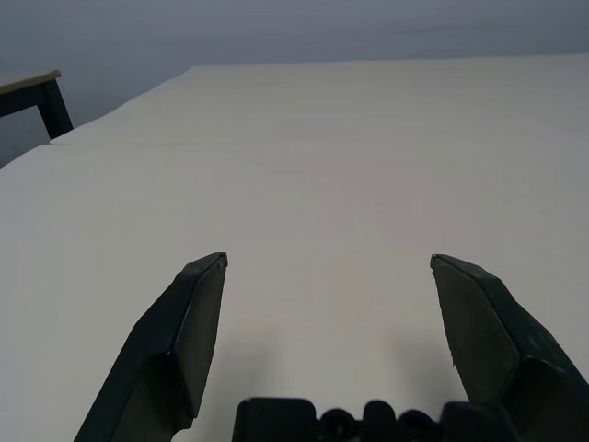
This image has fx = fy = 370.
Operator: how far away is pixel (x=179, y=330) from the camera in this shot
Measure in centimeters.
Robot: 8.0 cm
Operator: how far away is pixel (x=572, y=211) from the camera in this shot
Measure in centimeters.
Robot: 26.2 cm
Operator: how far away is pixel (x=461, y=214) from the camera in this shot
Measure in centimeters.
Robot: 26.9 cm
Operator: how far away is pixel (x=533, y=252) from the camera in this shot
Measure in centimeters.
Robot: 22.7 cm
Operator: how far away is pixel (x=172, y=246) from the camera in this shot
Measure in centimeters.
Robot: 25.7 cm
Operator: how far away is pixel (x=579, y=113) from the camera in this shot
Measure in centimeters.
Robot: 43.7 cm
